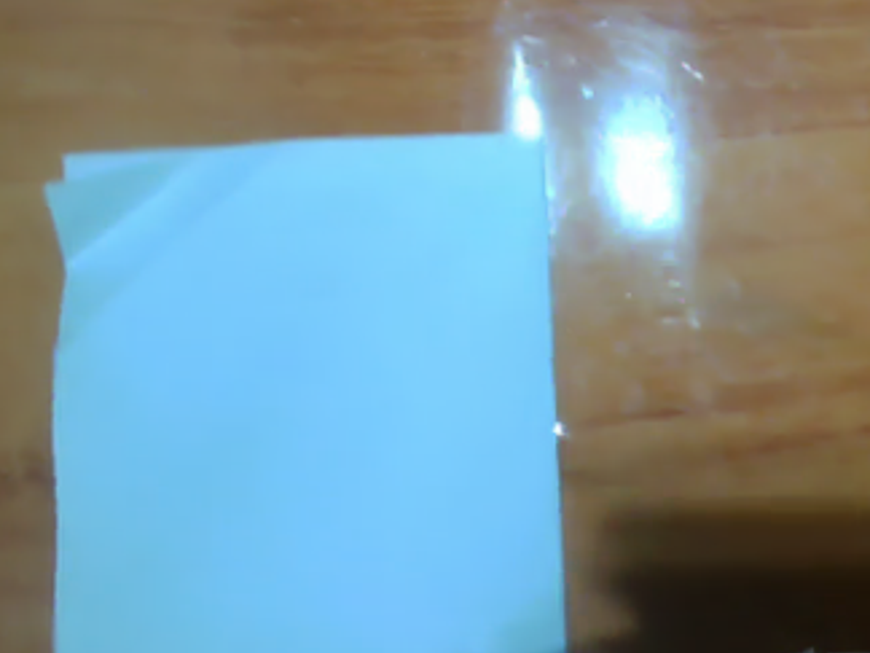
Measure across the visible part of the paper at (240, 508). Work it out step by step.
Real size ≈ 15.4 cm
Opposite edges: (61, 516), (557, 495)
Apparent size = √((557 - 61)² + (516 - 495)²) = 496 px
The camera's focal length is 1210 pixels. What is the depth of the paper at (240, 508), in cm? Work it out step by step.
Depth = focal length · real size / apparent size = 1210 · 15.4 / 496 = 37.6 cm
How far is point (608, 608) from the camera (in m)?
0.382
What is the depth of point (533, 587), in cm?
37.9
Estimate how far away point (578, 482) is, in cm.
38.0
